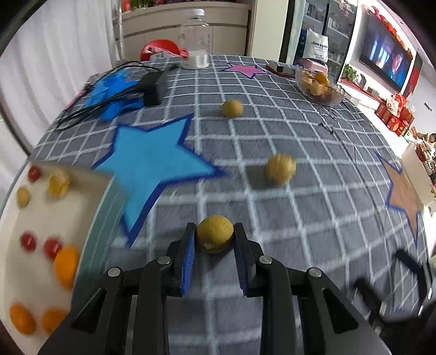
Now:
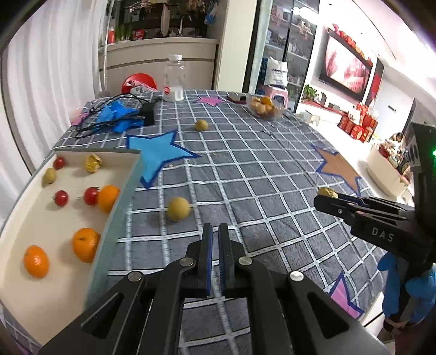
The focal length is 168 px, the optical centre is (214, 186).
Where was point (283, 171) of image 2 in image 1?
[352, 208]
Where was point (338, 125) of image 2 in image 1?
[376, 112]
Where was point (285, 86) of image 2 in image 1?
[325, 62]
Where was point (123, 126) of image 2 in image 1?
[115, 110]
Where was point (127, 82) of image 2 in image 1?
[146, 49]
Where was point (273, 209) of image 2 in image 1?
hidden
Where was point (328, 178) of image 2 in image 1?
[395, 216]
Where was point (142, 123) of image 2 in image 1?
[141, 104]
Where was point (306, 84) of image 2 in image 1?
[346, 63]
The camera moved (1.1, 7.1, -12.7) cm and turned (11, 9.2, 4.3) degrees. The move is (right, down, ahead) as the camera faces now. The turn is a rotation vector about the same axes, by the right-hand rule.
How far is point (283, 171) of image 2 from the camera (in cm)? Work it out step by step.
Match in image 1: (352, 208)
Lens distortion: too large to triangulate
Depth by eye ≈ 28.6 cm
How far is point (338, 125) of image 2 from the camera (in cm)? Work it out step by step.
Match in image 1: (376, 112)
Lens distortion: too large to triangulate
Depth by eye ≈ 249.0 cm
